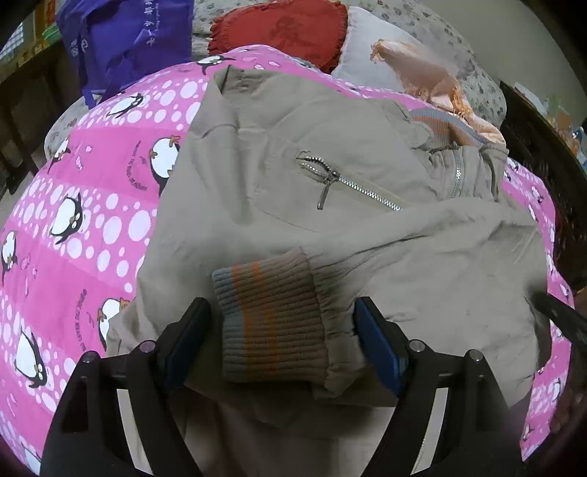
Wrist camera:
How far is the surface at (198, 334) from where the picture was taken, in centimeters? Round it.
9 centimeters.
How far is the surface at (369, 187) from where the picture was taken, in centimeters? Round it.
15 centimeters.
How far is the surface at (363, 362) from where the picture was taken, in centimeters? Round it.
9 centimeters.
